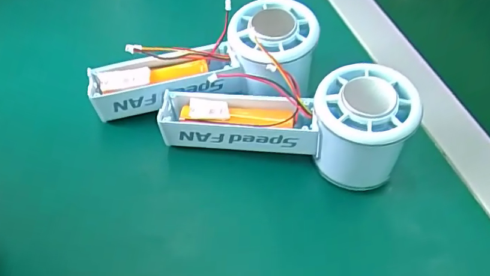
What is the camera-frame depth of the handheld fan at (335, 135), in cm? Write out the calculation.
Edge pixels: (165, 91), (402, 148)
Actual size parallel to the image plane ≈ 14.9 cm
Apparent size = sqrt((402 - 165)^2 + (148 - 91)^2) = 244 px
Focal length ≈ 420 px
Distance = focal length * actual size / apparent size = 420 * 14.9 / 244 = 25.6 cm
